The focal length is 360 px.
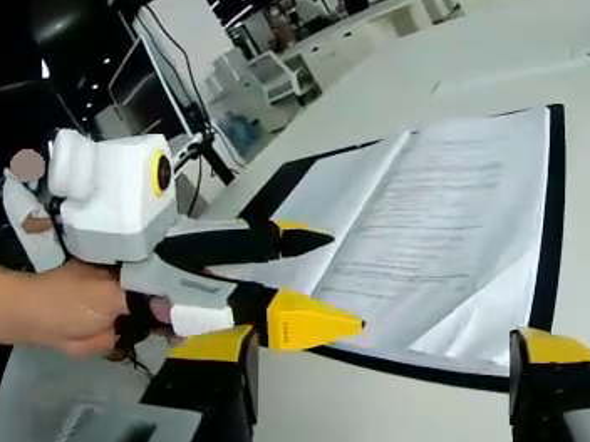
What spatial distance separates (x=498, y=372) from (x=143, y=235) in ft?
0.692

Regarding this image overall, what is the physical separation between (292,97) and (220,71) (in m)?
1.102

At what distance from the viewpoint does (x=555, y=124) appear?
276mm

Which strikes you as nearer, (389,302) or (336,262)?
(389,302)

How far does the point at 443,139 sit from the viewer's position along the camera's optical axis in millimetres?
365

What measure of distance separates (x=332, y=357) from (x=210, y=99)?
4371 mm

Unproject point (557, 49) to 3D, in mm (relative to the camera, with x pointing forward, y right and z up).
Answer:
(390, 398, 266)

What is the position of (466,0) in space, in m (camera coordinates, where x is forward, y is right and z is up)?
(1.812, 1.081, 1.470)

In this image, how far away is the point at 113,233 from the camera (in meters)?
0.180

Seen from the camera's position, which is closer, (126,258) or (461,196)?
(126,258)

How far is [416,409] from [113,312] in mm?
192

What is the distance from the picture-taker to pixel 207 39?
4212mm

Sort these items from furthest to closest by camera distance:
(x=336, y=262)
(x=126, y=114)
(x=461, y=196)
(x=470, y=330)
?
(x=126, y=114)
(x=336, y=262)
(x=461, y=196)
(x=470, y=330)

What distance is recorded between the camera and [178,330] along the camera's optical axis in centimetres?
18.4

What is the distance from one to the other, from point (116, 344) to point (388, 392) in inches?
7.23

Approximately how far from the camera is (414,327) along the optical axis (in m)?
0.213

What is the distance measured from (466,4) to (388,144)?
216.0 cm

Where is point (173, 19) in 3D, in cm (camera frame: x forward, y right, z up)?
(397.3, -176.6, 255.8)

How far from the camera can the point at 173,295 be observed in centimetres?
18.6

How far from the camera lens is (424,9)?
287.2 cm

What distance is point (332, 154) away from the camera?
560 mm

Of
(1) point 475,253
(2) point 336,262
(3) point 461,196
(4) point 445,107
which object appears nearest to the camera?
(1) point 475,253

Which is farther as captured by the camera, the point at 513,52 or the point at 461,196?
the point at 513,52
